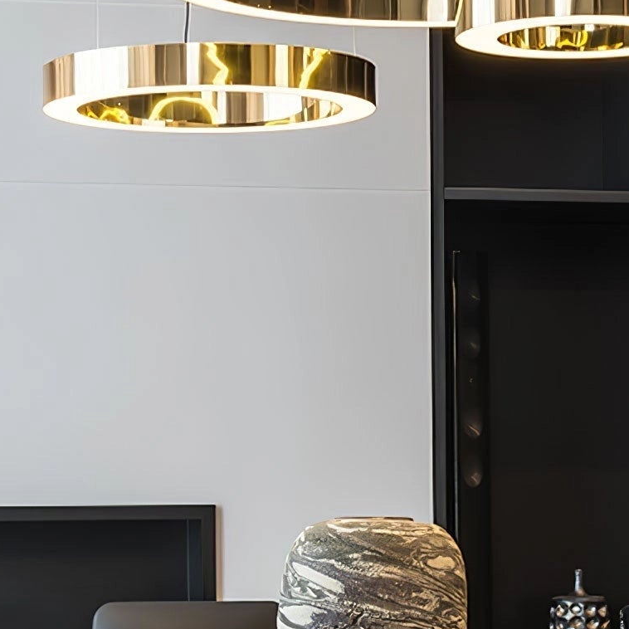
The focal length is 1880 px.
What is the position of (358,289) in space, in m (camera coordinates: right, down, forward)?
(0.11, -0.06, 4.58)

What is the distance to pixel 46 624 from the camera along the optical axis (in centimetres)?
455

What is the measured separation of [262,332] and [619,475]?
1095 mm

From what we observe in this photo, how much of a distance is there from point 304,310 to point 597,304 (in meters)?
0.91

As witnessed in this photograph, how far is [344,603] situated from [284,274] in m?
2.09

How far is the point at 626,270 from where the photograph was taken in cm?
504

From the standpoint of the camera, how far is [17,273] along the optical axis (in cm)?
442

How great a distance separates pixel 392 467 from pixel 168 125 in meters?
1.51

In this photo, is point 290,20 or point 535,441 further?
point 535,441

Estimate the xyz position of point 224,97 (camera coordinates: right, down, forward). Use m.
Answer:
(-0.16, -0.39, 3.36)

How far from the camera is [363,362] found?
4.57 m

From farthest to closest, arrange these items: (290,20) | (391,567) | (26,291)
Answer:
1. (26,291)
2. (290,20)
3. (391,567)

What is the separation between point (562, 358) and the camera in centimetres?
498

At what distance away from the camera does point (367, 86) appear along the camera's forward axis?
3091 millimetres

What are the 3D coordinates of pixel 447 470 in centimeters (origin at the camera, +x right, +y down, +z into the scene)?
(33, 39, 470)

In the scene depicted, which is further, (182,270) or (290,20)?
(182,270)

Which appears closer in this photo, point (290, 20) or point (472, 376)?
point (290, 20)

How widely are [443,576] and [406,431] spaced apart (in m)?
2.04

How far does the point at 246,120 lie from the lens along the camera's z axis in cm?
335

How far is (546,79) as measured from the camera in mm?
5021

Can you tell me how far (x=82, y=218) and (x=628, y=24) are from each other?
6.80 feet

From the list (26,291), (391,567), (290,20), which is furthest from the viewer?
(26,291)

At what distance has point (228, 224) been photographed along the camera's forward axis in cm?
452
